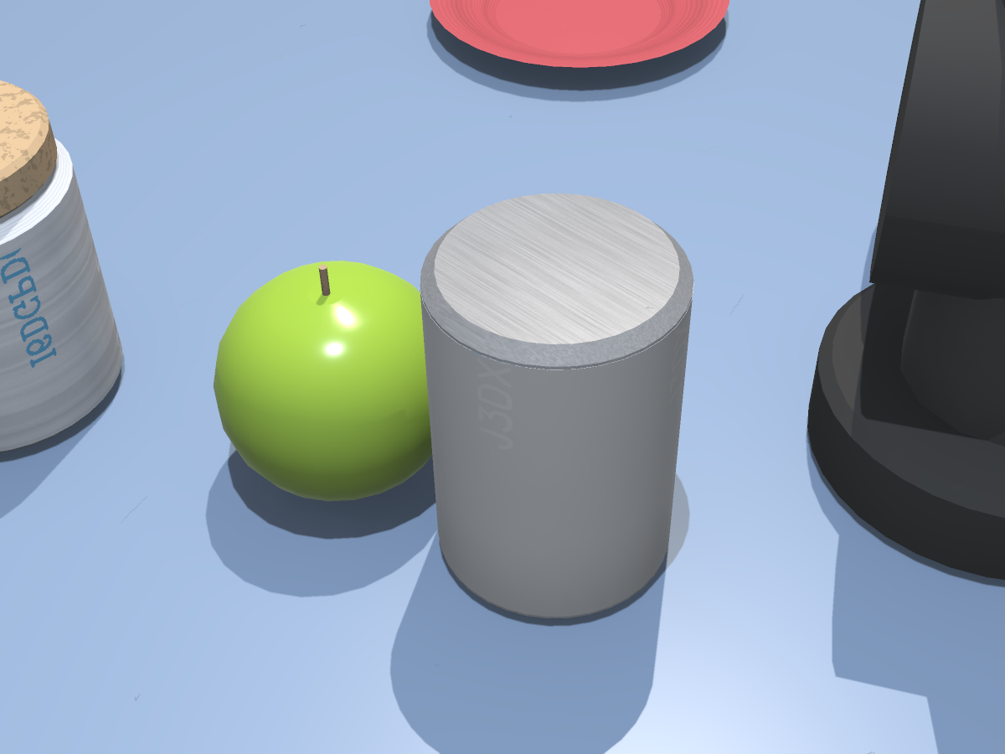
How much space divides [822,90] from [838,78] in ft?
0.046

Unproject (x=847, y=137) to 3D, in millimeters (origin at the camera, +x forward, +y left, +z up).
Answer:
(613, -153, 106)

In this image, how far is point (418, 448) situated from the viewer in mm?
428

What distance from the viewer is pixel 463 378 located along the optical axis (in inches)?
14.25

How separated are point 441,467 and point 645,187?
230 mm

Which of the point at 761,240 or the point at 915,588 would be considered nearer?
the point at 915,588

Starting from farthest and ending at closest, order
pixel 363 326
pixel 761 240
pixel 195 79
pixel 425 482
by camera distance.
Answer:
pixel 195 79 → pixel 761 240 → pixel 425 482 → pixel 363 326

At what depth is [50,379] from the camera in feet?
1.514

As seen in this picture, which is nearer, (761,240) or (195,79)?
(761,240)

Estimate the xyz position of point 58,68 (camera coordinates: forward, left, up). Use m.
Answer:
(0.672, 0.217, 0.150)

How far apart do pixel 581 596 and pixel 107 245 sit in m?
0.269

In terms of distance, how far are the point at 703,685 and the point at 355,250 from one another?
24.2cm

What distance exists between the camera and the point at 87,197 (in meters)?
0.590

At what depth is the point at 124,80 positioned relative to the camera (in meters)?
0.662

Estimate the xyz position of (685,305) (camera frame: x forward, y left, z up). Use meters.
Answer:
(0.362, -0.048, 0.019)

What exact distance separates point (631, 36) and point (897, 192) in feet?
1.108

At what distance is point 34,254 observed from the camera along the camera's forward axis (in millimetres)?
433

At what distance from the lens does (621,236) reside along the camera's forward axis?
379 mm

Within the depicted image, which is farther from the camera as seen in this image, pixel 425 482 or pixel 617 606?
pixel 425 482

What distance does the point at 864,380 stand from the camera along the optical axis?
1.459 ft

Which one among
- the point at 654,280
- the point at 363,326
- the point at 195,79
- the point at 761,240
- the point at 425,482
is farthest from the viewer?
the point at 195,79

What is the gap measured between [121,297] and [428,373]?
20.3 cm

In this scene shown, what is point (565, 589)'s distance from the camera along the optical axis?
40.6cm
